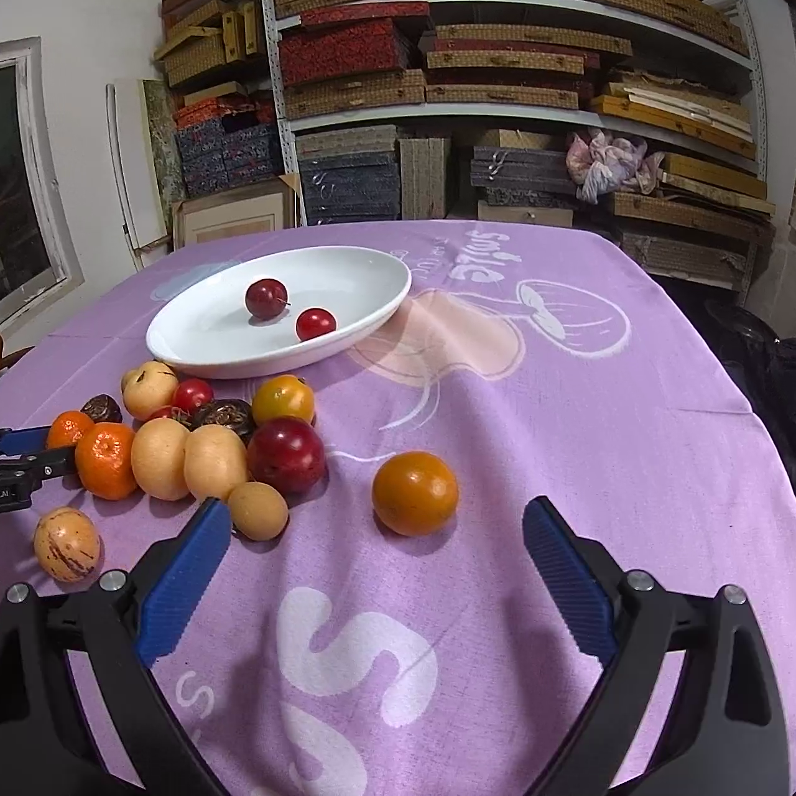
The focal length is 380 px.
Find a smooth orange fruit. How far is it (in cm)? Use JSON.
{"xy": [416, 494], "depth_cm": 15.5}
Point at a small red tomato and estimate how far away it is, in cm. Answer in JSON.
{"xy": [316, 323], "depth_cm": 28.6}
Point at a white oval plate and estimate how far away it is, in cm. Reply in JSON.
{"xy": [205, 334], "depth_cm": 35.8}
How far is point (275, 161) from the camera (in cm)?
133.2
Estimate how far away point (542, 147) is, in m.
1.079
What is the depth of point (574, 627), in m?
0.071
